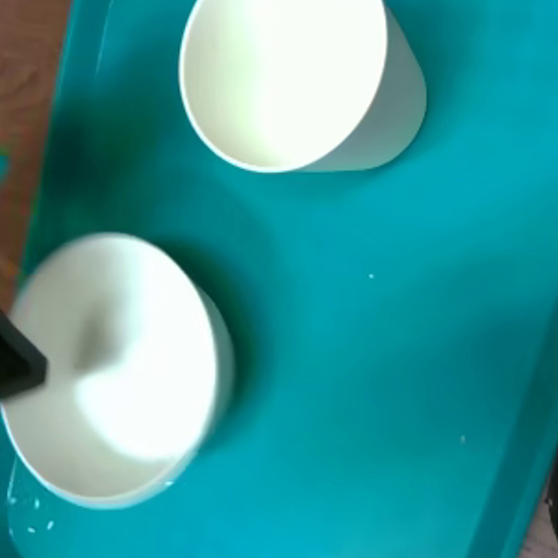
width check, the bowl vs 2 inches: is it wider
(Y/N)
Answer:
Y
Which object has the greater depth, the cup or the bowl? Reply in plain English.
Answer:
Given the cup and the bowl, the farther one from the lens is the bowl.
